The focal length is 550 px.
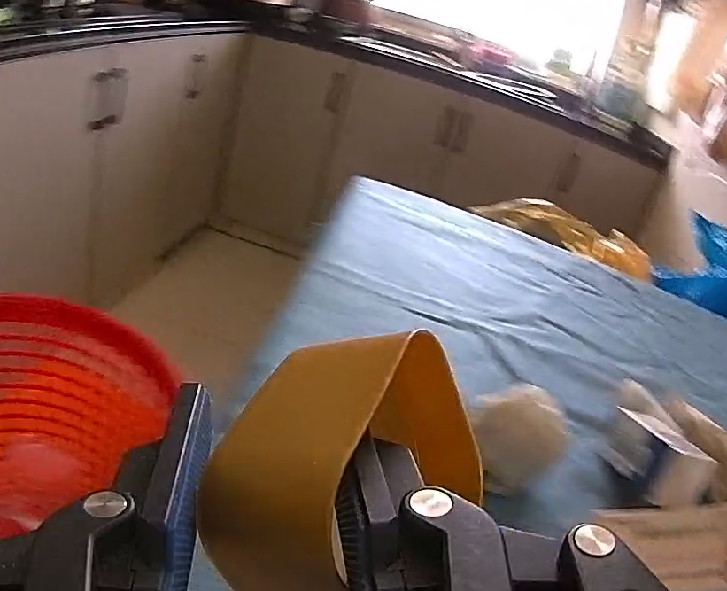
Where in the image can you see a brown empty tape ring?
[316,476]

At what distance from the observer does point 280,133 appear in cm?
173.1

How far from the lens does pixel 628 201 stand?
63.34 inches

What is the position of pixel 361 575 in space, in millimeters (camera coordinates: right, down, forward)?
(1, 41, 73)

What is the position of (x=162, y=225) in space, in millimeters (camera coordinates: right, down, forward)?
(-595, -207, 1530)

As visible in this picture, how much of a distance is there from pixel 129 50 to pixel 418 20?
4.474ft

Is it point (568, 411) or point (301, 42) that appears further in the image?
point (301, 42)

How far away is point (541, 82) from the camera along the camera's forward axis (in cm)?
195.1

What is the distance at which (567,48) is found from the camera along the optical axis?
195.5 centimetres

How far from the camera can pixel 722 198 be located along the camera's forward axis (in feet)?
3.792

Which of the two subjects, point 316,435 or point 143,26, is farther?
point 143,26

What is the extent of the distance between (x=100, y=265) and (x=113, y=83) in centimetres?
47.1

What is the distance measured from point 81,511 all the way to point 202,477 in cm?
2.5

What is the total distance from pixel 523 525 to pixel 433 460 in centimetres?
16.9

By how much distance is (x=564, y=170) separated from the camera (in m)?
1.611

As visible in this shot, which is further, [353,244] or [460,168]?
[460,168]

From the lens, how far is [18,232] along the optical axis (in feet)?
2.863

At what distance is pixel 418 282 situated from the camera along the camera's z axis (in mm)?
466
